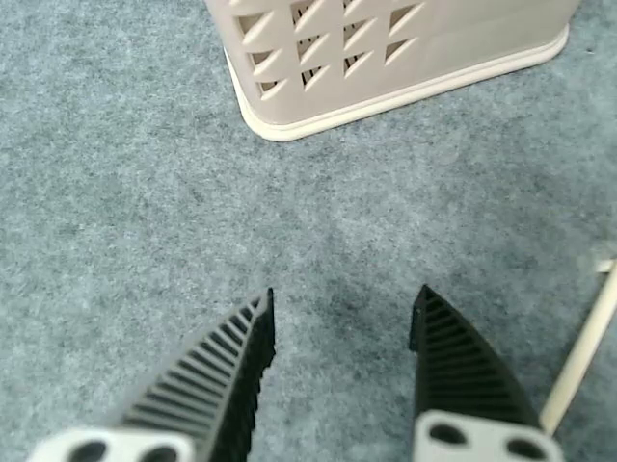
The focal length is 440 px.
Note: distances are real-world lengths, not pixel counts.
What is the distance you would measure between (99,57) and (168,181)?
0.068 meters

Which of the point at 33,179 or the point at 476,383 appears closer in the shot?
the point at 476,383

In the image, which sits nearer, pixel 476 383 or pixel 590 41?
pixel 476 383

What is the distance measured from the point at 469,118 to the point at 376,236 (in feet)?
0.198

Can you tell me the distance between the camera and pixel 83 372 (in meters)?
0.152

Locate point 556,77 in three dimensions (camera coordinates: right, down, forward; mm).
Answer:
(101, -59, 173)

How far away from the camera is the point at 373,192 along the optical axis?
0.165 meters

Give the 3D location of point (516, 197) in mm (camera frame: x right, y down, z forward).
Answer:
(79, -11, 161)

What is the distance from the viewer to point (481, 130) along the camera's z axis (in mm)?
169

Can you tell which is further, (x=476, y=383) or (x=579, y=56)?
(x=579, y=56)

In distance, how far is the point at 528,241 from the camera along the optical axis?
0.512ft

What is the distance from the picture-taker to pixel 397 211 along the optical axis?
6.39 inches

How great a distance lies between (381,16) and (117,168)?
0.113 metres

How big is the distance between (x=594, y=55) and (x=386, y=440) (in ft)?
0.548

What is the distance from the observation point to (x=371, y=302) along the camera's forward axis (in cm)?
15.4

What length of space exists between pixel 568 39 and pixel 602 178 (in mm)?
61

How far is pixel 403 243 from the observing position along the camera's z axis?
0.159 m

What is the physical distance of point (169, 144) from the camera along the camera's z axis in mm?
176

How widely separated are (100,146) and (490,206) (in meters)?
0.152

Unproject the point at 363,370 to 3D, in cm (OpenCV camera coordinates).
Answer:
(2.2, 4.9, 14.9)

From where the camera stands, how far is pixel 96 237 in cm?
16.6
